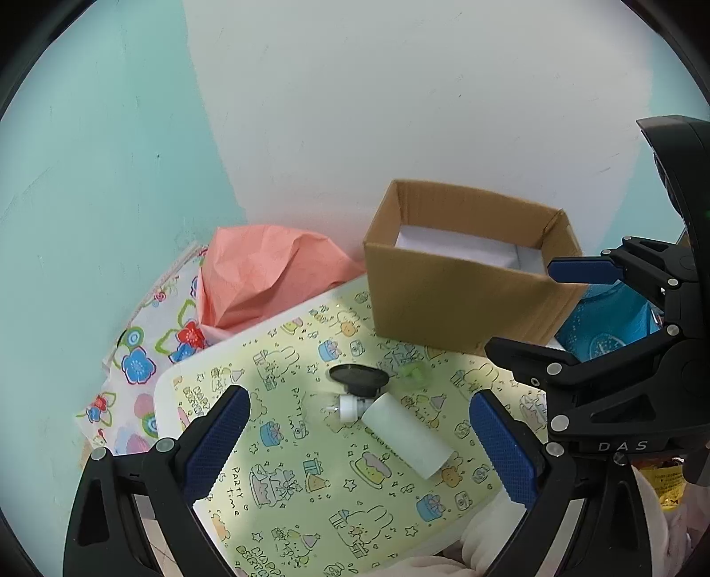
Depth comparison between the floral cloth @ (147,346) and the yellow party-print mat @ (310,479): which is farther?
the floral cloth
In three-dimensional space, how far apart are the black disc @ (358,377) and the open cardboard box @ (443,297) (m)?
0.133 m
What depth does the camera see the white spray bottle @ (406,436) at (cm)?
25.2 cm
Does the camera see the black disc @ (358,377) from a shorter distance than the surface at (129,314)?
yep
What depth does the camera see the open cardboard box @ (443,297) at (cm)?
25.7 cm
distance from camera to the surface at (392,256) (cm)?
23.8 cm
